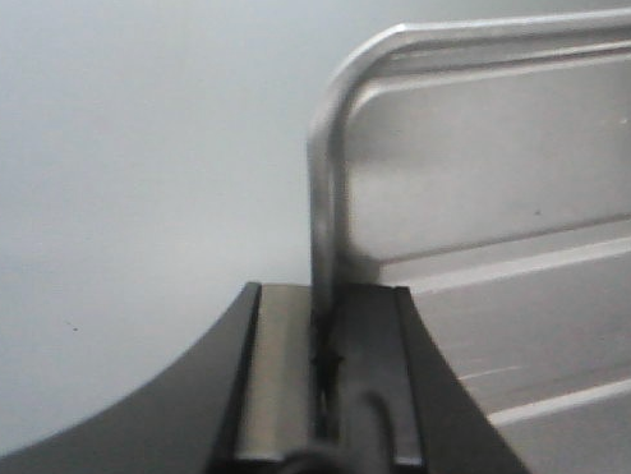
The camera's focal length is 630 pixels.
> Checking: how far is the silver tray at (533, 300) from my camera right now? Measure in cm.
16.9 cm.
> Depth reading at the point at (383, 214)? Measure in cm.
13.5 cm.
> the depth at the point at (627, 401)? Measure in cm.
18.9 cm.
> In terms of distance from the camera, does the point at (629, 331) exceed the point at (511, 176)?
Yep.
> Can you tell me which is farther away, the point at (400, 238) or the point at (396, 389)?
The point at (400, 238).
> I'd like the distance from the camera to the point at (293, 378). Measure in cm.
9.5 cm.
